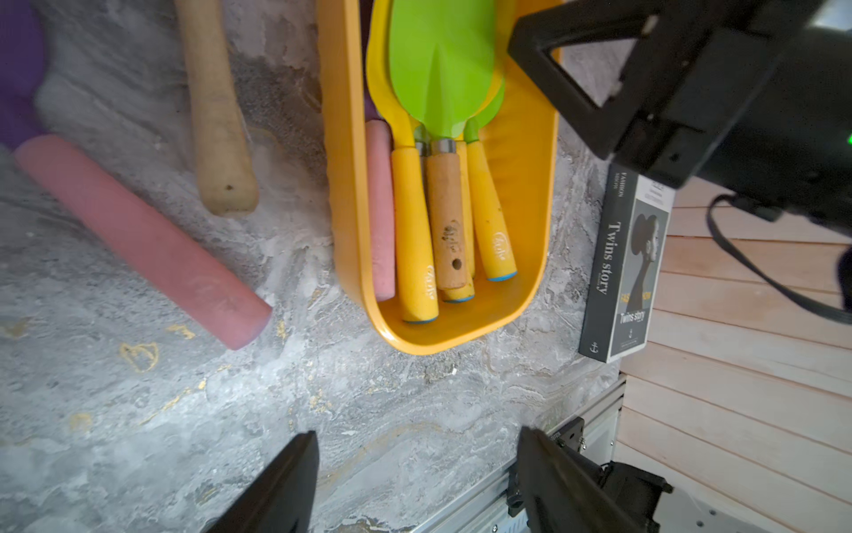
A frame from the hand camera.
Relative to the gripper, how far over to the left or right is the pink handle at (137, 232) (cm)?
Measured sideways from the fingers, the position of the pink handle at (137, 232) is 11.2 centimetres to the left.
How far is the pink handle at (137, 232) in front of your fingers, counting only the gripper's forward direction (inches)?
Projected onto the approach axis, the distance from the fingertips to the pink handle at (137, 232) comes to 2.0 inches.
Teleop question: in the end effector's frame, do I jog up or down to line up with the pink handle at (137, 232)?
For pointing at the pink handle at (137, 232), the required vertical shift in the end effector's frame is up.
